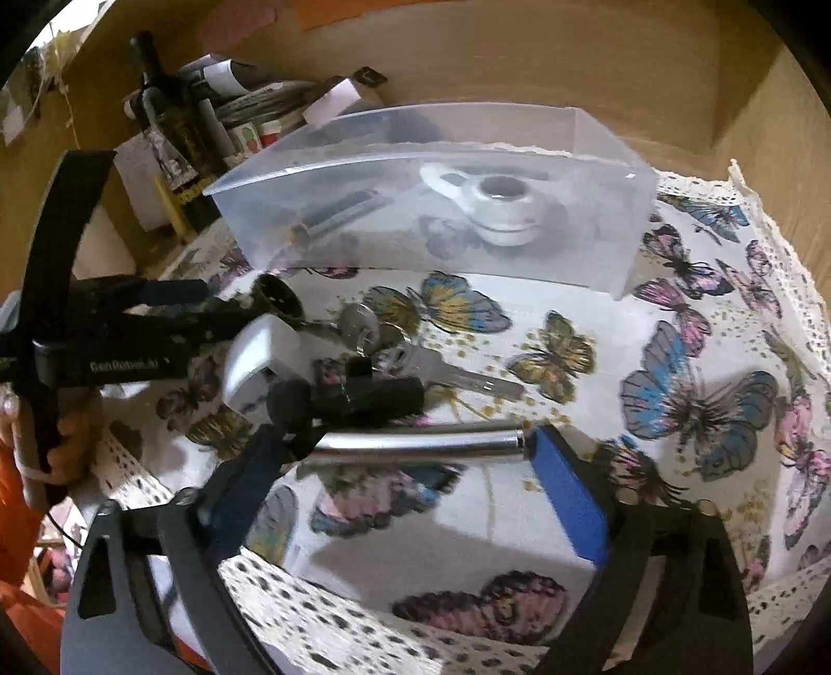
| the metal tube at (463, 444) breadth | 1.2 centimeters |
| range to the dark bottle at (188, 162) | 24.5 centimeters |
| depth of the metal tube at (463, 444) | 10.5 centimeters |
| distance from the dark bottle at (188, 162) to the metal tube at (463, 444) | 37.2 centimeters |
